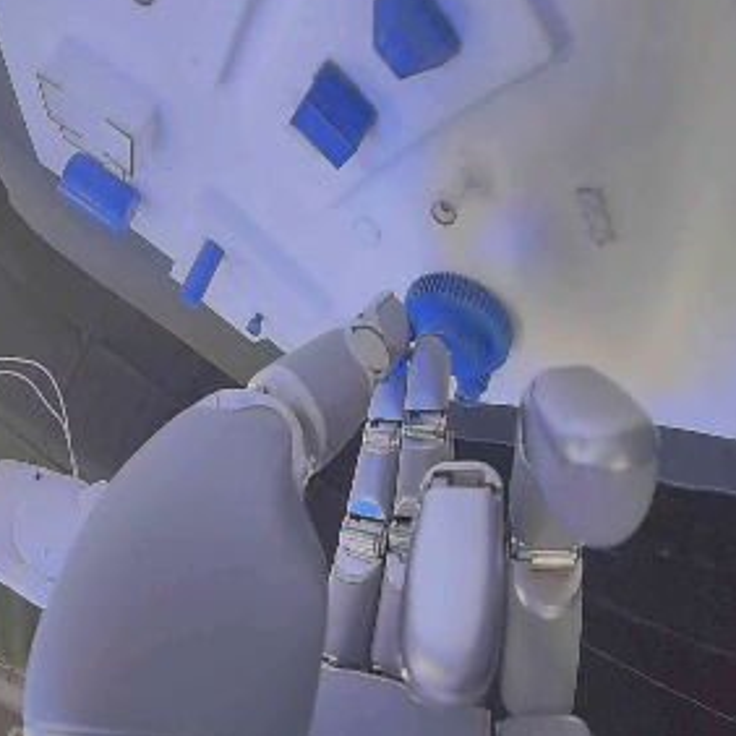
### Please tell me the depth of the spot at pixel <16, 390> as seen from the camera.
about 77.2 cm

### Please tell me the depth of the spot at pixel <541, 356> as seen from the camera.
about 18.6 cm

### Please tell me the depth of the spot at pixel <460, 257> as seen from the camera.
about 16.5 cm

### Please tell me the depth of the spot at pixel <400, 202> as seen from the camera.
about 15.6 cm

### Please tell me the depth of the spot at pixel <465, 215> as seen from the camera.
about 14.4 cm

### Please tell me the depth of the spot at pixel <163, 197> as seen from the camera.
about 22.9 cm

